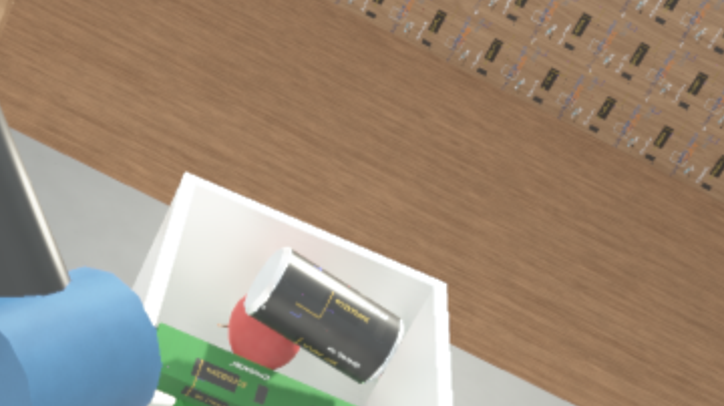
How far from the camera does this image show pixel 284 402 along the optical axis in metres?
1.219

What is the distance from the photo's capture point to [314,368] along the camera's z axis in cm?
136.1

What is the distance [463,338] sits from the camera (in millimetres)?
2939

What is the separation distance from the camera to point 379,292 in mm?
1321

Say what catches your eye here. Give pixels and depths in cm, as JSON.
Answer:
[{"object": "can", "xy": [324, 316], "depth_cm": 117.0}, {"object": "box", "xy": [258, 396], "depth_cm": 121.2}]

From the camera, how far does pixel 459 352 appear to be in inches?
62.75
